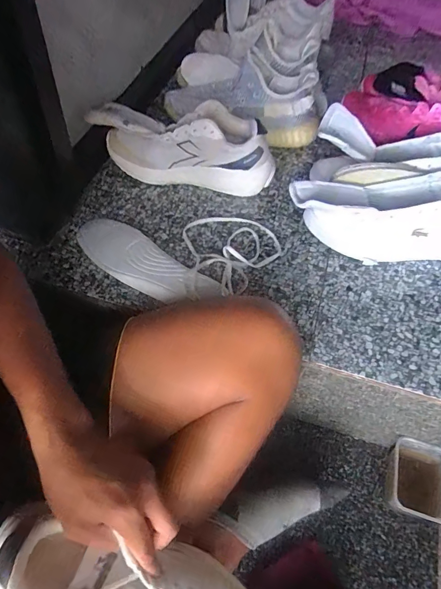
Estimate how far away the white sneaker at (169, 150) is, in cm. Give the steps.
Opposite edges: (85, 120), (268, 146)
True size parallel to the image plane ≈ 31.6 cm
Size in pixels = √((268 − 85)² + (146 − 120)²) = 185 px
Focal length ≈ 380 px
Depth = focal length × true size ÷ size in pixels = 380 × 31.6 ÷ 185 = 64.9 cm
